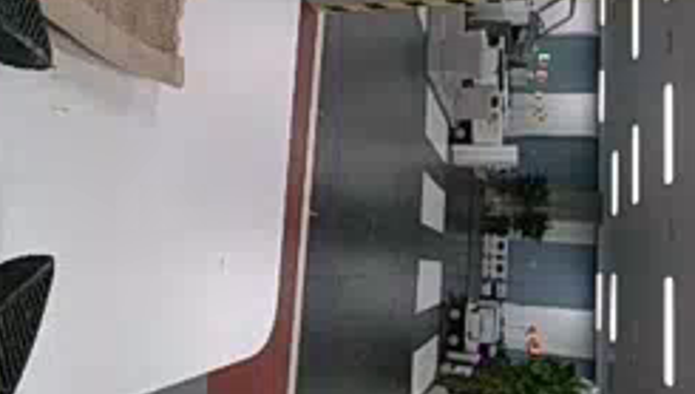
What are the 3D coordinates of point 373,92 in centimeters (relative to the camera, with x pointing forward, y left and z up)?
(440.3, -16.7, 75.1)

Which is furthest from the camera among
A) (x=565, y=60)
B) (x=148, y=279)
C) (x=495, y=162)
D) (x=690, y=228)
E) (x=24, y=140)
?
(x=565, y=60)

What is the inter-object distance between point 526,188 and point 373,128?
11187 mm

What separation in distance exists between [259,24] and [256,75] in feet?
0.13

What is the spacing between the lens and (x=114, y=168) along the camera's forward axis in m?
0.29

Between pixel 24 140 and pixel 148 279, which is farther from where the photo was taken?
pixel 148 279

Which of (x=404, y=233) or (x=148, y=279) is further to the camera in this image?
(x=404, y=233)

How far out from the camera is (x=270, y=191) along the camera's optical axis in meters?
0.47

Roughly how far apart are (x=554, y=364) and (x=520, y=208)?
614.2 centimetres

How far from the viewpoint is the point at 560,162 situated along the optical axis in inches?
578.79

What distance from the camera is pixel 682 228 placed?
7.56m

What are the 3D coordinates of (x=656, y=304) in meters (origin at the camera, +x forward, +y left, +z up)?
(8.826, -4.070, -1.416)

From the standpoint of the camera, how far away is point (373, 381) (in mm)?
4777

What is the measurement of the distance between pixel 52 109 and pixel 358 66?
12.689 feet

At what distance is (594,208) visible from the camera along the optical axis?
14709mm

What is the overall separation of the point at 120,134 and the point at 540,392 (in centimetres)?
921.4

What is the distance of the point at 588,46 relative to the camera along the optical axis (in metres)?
13.92

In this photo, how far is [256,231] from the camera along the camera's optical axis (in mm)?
453

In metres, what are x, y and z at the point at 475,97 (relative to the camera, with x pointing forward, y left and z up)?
(8.747, -1.735, 1.392)

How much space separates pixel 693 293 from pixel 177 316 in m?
7.74

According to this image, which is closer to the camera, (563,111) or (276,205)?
(276,205)

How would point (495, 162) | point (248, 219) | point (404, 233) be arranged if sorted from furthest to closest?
1. point (495, 162)
2. point (404, 233)
3. point (248, 219)

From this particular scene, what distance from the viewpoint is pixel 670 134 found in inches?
319.10
